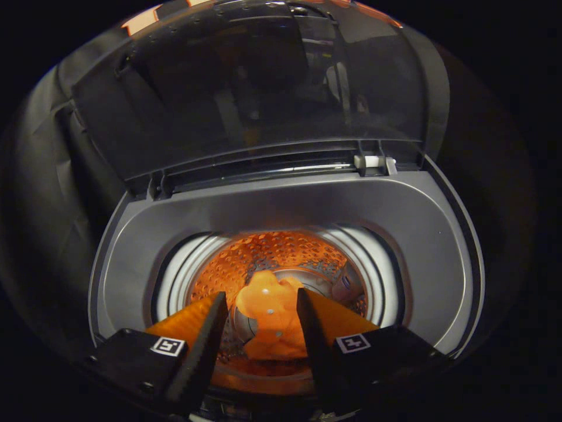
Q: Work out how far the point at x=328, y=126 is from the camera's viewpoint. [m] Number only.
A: 0.16
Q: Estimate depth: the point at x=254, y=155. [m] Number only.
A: 0.18
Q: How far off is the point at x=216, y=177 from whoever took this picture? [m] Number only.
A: 0.20
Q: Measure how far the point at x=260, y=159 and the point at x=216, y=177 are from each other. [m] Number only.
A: 0.06
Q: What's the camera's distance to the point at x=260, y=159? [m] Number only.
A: 0.19
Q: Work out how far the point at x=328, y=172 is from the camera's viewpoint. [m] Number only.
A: 0.19
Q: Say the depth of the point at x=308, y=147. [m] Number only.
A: 0.18
